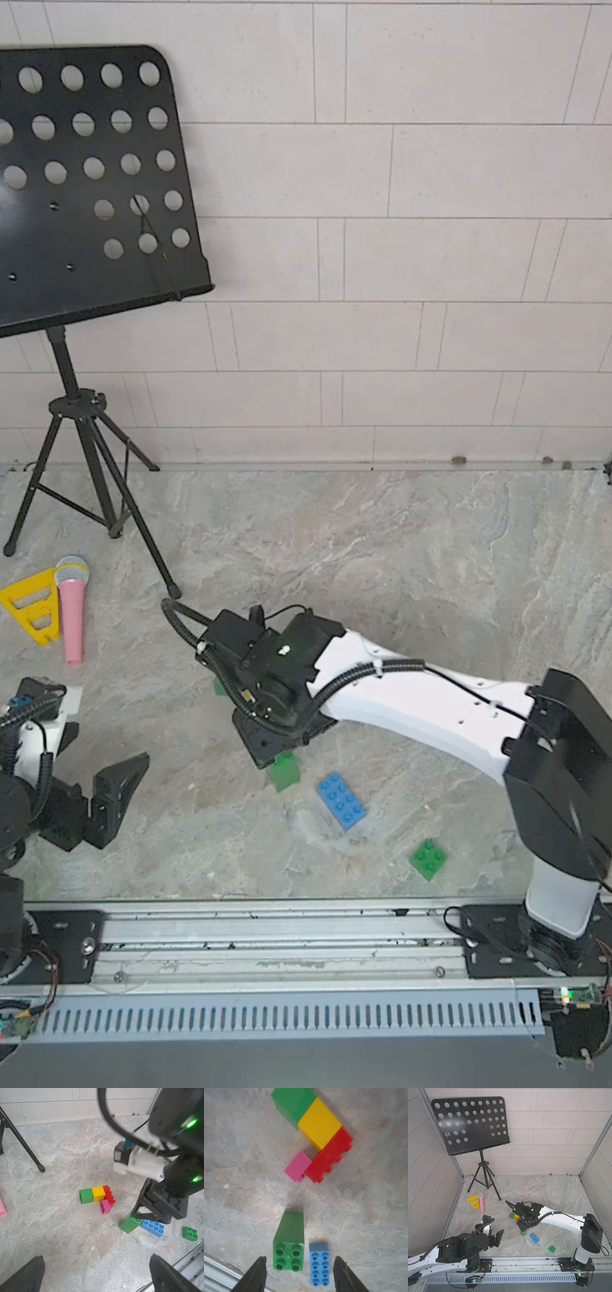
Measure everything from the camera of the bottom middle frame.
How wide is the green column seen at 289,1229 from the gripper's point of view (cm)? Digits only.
3.1

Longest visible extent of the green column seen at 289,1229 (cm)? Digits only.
7.7

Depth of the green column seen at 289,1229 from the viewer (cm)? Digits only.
13.6

